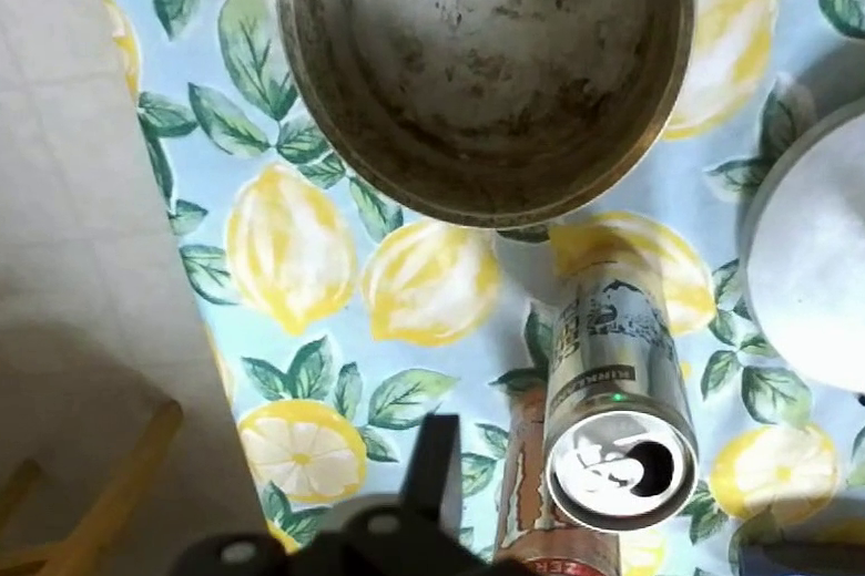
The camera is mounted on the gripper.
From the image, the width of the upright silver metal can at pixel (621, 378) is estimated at five centimetres.
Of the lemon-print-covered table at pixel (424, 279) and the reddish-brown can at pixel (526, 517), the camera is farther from the lemon-print-covered table.
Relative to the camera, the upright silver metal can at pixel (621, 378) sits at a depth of twenty-nine centimetres.
